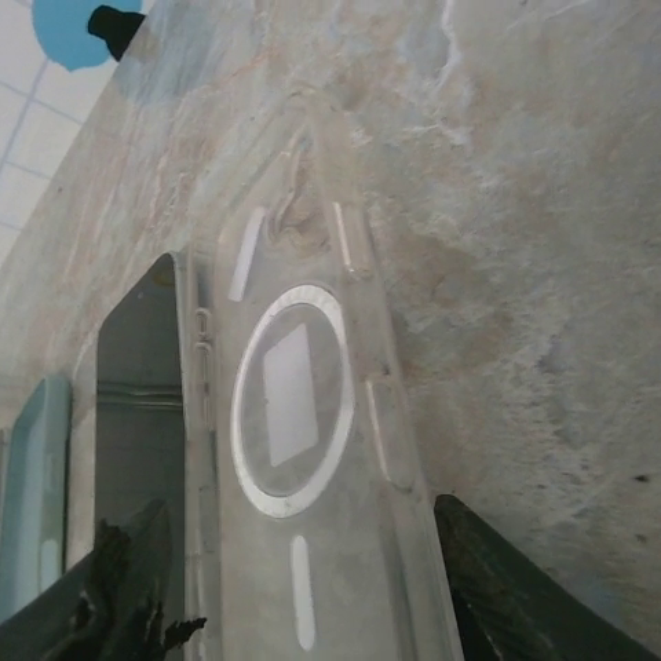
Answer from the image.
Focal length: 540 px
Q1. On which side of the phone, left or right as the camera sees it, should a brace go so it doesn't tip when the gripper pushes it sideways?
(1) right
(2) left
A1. (2)

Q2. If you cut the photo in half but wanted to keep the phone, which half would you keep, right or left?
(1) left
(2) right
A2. (1)

